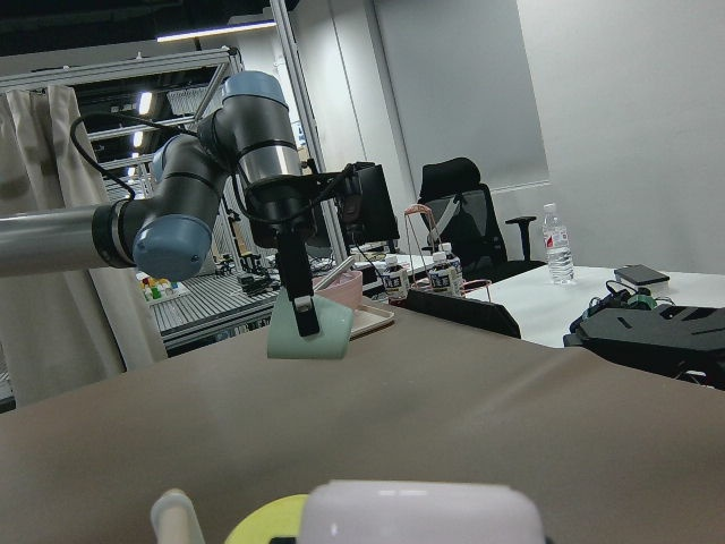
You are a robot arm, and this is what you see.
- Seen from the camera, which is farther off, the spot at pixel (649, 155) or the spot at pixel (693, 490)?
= spot at pixel (649, 155)
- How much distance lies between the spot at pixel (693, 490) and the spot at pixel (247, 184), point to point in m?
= 0.52
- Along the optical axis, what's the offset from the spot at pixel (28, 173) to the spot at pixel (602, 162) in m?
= 1.25
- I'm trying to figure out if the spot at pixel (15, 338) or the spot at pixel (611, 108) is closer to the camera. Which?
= spot at pixel (15, 338)
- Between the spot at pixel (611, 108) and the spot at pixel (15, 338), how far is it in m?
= 2.82
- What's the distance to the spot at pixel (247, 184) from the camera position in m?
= 0.60
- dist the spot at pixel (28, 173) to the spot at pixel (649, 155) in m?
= 2.69
